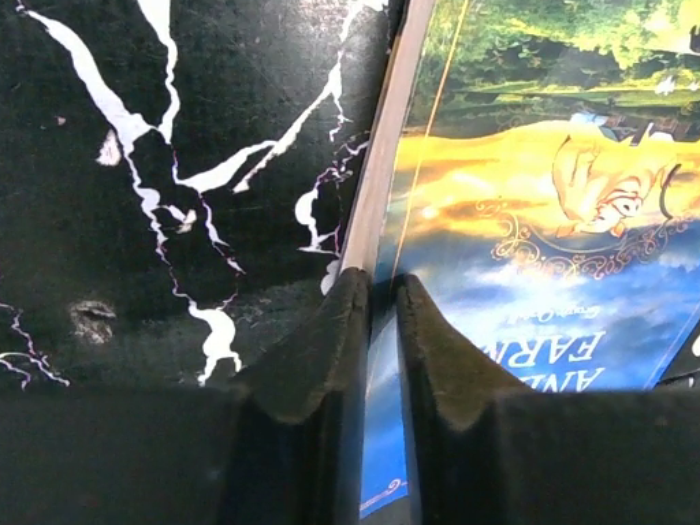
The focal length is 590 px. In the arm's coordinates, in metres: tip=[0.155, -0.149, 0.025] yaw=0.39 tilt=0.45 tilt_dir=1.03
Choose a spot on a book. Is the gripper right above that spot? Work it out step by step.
Book: pixel (651, 21)
Going straight down, the gripper lands at: (369, 257)
Gap right in the picture ≈ 0.069 m
Gap up in the picture ≈ 0.057 m
Picture right, in the arm's axes = (cos(yaw), sin(yaw)) = (cos(0.39), sin(0.39)) = (0.925, 0.380)
Picture up, in the arm's axes = (-sin(yaw), cos(yaw)) = (-0.380, 0.925)
Move = gap right × picture right + gap up × picture up = 0.069 × (0.925, 0.380) + 0.057 × (-0.380, 0.925) = (0.042, 0.079) m
Target = tip + move = (0.155, -0.149) + (0.042, 0.079) = (0.197, -0.070) m
Length of the move = √(0.042² + 0.079²) = 0.089 m
Lined up (within 0.02 m)? 0.089 ≥ 0.02, so no
